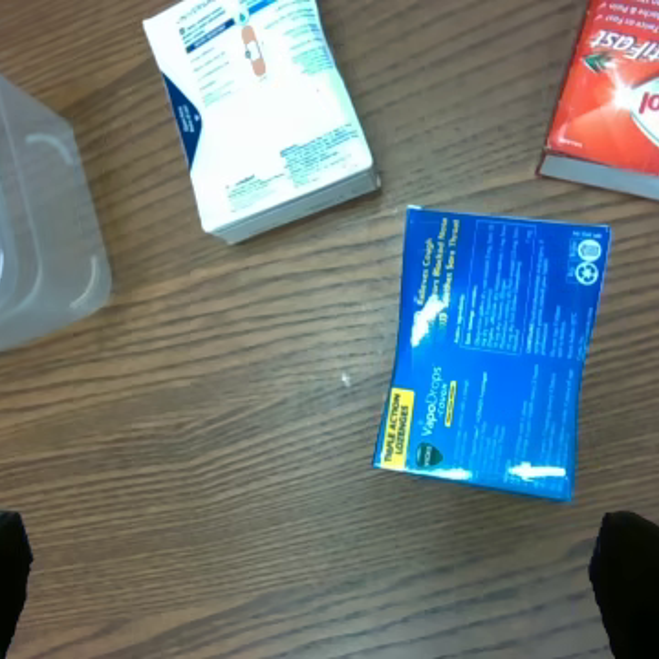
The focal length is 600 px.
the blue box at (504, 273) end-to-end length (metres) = 0.11
